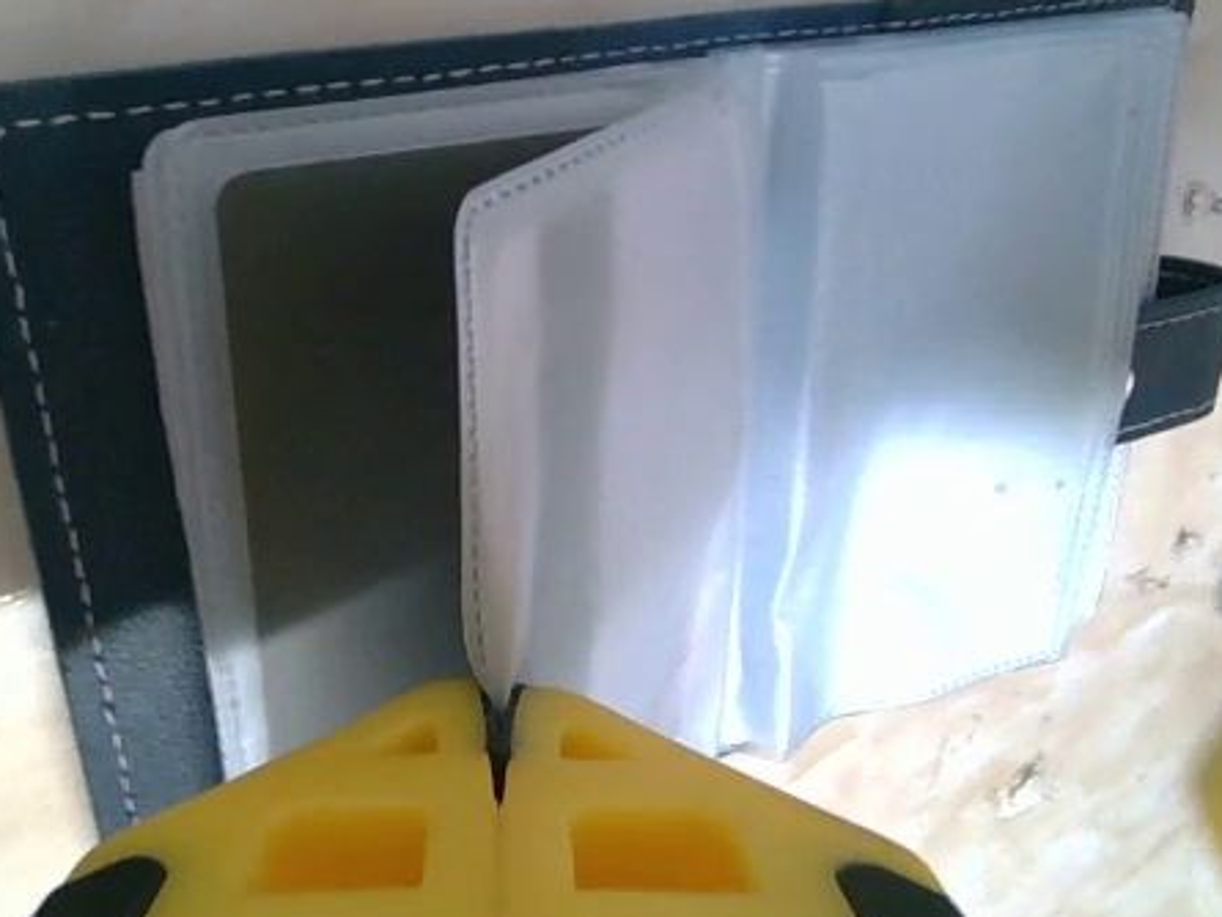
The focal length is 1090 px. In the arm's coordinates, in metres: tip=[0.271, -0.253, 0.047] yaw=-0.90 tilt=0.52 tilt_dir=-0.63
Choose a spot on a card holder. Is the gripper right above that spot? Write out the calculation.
Card holder: pixel (341, 413)
Spot straight below the gripper: (395, 620)
Error right in the picture ≈ -0.004 m
Error up in the picture ≈ 0.024 m
Picture right, in the arm's axes = (cos(yaw), sin(yaw)) = (cos(-0.90), sin(-0.90)) = (0.622, -0.783)
Picture up, in the arm's axes = (-sin(yaw), cos(yaw)) = (0.783, 0.622)
Move = error right * picture right + error up * picture up = -0.004 * (0.622, -0.783) + 0.024 * (0.783, 0.622) = (0.016, 0.018) m
Goal = tip + move = (0.271, -0.253) + (0.016, 0.018) = (0.287, -0.235) m
Distance to move = sqrt(0.016^2 + 0.018^2) = 0.024 m
Lined up (within 0.02 m)? 0.024 >= 0.02, so no
